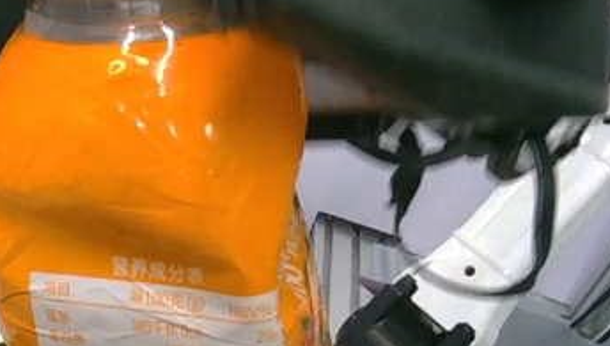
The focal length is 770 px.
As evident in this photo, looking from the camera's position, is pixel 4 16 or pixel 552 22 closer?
pixel 552 22

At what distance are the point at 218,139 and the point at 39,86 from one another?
23 millimetres

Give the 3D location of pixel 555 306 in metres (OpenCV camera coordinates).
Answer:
(0.262, 0.143, 0.839)

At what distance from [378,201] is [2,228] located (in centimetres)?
72.9

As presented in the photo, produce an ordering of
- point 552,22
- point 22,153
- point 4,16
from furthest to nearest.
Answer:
point 4,16 → point 552,22 → point 22,153

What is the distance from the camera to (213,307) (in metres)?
0.101

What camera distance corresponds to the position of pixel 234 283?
10.0 cm

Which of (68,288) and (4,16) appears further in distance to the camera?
(4,16)

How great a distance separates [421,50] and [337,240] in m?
0.709

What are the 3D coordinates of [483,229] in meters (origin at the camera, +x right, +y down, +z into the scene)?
(0.106, 0.036, 0.484)

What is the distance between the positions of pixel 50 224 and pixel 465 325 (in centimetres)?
39.8

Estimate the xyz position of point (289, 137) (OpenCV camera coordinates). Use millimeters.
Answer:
(-2, -5, 106)

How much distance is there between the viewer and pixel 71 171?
9.3cm

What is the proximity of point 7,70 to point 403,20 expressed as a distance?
5.1 centimetres

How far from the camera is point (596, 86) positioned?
0.129m

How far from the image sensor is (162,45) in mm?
94

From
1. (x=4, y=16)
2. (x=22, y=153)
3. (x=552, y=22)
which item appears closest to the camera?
(x=22, y=153)

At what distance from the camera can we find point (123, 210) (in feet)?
0.310

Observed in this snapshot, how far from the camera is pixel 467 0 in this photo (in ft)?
0.367

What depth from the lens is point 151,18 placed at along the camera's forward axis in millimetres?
95

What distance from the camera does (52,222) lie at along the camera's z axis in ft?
0.319
